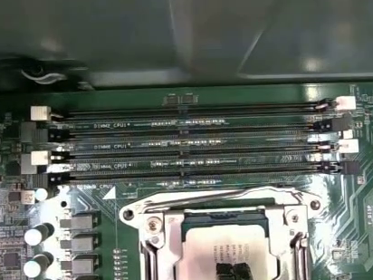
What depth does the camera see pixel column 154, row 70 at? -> Approx. 167 millimeters.
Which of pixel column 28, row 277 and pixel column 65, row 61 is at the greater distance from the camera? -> Pixel column 28, row 277.
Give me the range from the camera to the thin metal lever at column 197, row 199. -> Approx. 177 millimeters.
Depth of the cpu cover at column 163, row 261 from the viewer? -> Approx. 173 millimeters.
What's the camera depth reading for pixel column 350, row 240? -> Approx. 178 millimeters.
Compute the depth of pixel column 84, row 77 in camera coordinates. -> Approx. 177 millimeters.
